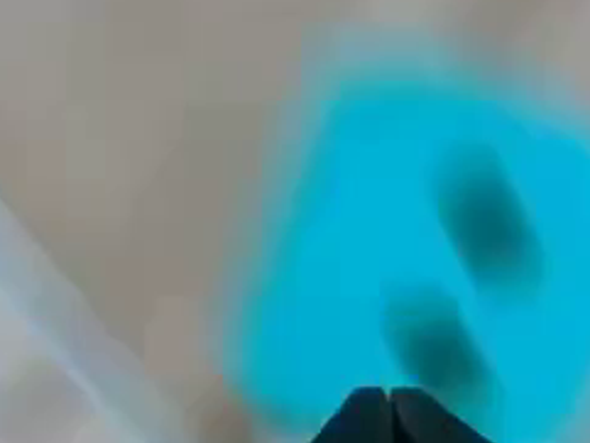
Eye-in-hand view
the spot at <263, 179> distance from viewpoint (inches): 9
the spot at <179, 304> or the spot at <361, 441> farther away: spot at <179, 304>
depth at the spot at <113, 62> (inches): 9
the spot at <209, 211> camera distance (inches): 9
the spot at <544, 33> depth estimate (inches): 9
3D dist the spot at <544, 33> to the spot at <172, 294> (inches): 5
